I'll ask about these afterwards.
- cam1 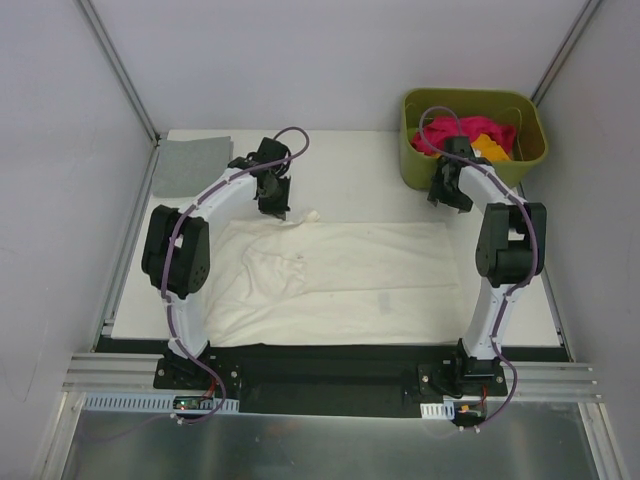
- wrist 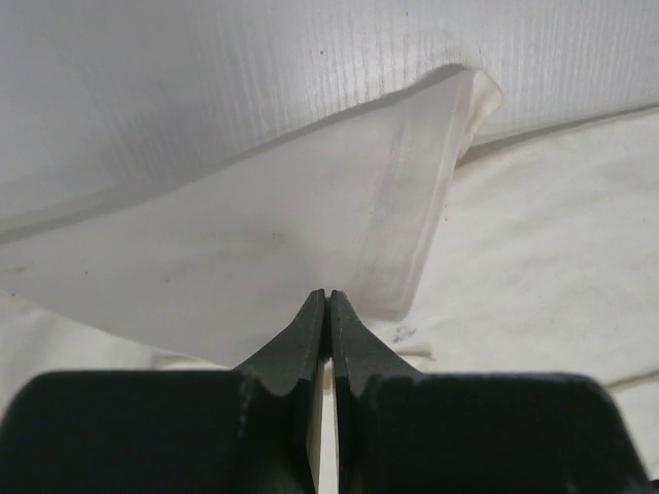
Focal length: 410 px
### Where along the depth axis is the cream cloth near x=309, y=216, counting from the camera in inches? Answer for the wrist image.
8.1 in

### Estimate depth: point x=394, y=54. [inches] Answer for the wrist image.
6.9 in

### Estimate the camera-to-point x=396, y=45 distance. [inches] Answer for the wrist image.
6.9 in

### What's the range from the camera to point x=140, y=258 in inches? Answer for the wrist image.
8.0 in

